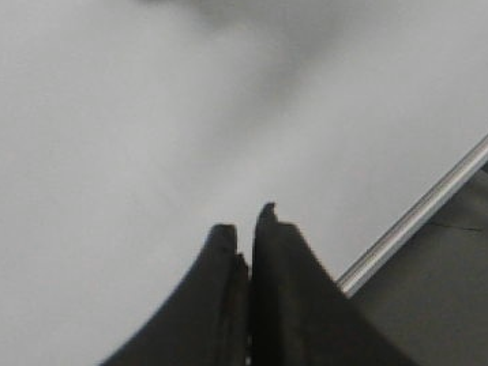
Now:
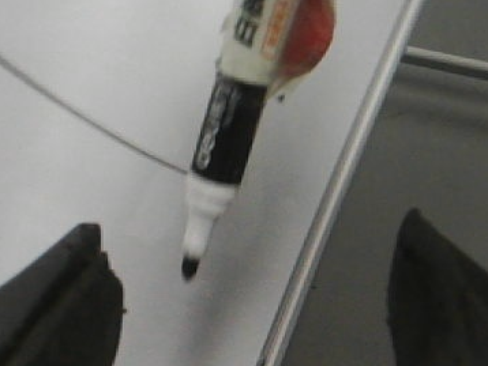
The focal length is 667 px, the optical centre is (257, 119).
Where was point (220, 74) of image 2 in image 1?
moved
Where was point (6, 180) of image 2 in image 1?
[168, 69]
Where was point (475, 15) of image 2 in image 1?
out of view
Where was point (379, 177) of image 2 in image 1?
[436, 279]
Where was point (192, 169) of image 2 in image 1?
moved
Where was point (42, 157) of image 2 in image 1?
[201, 65]
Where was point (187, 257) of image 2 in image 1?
moved
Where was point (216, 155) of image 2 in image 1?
moved
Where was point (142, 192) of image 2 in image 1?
[261, 133]
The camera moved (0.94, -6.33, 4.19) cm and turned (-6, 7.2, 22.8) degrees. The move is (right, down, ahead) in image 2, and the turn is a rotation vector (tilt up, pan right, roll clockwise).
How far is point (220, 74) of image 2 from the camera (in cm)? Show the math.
In image 1: it moved, so can't triangulate
Estimated depth: about 17.4 cm
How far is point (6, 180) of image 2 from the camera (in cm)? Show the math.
In image 1: (168, 69)
Lens distortion: small
Without the rotation = (168, 69) rotated by (6, -7.2, -22.8) degrees = (54, 54)
Shift in y = 54 - 180 = -126 px
Pixels from centre = 54 - 119 = -65 px
Depth = (focal length * move down - pixels from centre * move ahead) / shift = (667 * (-6.33) - (-65) * 4.19) / (-126) = (-4222.11 - (-272.35)) / (-126) = -3949.76 / (-126) = 31.3 cm
